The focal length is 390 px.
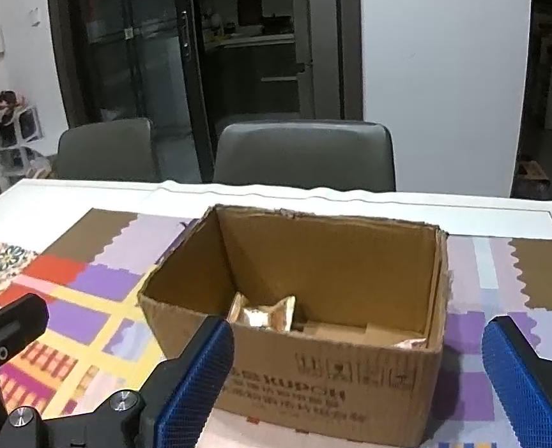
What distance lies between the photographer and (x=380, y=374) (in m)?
0.239

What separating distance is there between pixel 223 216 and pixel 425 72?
3.679ft

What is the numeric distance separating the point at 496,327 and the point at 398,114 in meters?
1.370

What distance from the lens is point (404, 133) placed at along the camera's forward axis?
1.376 metres

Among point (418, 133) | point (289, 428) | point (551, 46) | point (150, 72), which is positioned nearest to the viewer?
point (289, 428)

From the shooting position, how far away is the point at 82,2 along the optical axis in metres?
1.637

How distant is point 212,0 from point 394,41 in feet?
9.901

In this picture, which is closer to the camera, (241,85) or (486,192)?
(486,192)

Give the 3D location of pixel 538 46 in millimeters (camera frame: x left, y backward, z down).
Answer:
(-2291, -2702, -1624)

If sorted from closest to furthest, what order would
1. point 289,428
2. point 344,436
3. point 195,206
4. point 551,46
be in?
point 344,436, point 289,428, point 195,206, point 551,46

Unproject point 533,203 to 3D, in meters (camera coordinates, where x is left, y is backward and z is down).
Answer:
(-0.461, -0.604, -0.036)

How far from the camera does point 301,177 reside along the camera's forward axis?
2.550ft

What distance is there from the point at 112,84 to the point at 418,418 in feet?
6.682

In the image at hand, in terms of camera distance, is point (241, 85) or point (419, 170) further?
point (241, 85)

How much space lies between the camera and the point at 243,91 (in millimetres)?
3544

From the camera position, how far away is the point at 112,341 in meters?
0.469

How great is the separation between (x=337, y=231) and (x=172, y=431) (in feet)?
0.996

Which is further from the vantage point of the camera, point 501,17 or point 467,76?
point 467,76

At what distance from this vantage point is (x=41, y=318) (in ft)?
0.483

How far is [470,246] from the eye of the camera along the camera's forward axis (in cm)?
53.0

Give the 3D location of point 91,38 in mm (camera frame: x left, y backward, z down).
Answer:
(1006, -1731, -925)

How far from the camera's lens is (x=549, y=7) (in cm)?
266.0

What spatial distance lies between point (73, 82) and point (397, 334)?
2077mm
